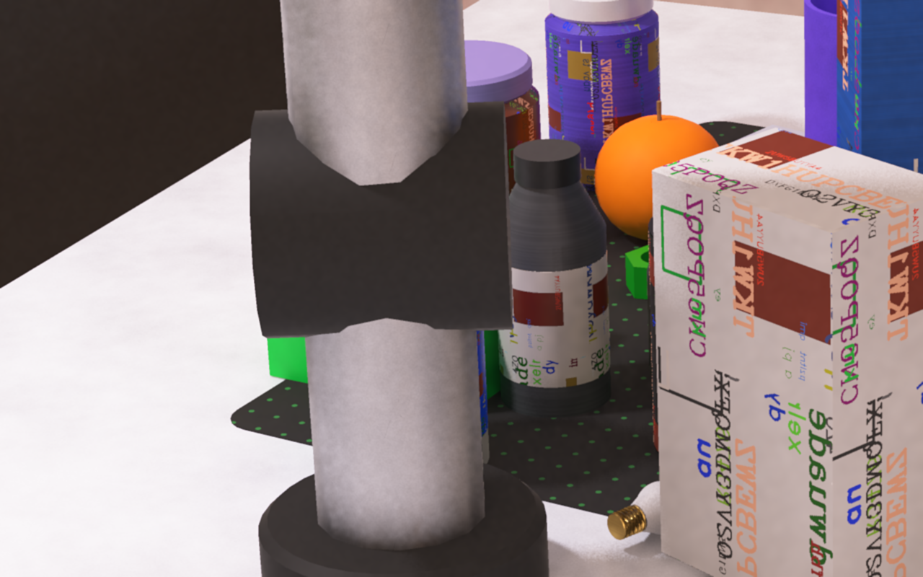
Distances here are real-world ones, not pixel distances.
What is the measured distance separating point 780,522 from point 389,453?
0.156 meters

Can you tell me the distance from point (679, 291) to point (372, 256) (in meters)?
0.136

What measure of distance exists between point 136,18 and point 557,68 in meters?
0.356

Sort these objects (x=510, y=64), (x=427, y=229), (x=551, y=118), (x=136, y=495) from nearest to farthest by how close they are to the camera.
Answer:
(x=427, y=229) < (x=136, y=495) < (x=510, y=64) < (x=551, y=118)

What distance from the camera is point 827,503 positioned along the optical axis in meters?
1.209

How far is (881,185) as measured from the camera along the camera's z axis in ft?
3.958

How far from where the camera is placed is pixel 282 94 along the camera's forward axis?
2.093 meters

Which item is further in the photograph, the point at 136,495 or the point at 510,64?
the point at 510,64

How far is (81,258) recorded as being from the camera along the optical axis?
5.384 ft

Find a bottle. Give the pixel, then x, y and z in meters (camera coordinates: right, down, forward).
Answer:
[555, 288], at (0.042, 0.000, 1.404)

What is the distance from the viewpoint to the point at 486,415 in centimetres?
138.1

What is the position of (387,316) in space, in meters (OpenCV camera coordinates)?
(-0.028, 0.011, 1.198)

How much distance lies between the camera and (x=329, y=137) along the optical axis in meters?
1.177

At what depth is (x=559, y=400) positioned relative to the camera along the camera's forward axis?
4.674 ft

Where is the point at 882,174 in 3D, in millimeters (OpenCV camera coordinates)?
(162, -44, 1217)

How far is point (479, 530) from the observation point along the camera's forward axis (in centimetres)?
124.9

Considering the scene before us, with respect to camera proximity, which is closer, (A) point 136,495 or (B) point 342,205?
(B) point 342,205

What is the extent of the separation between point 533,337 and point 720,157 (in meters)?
0.199
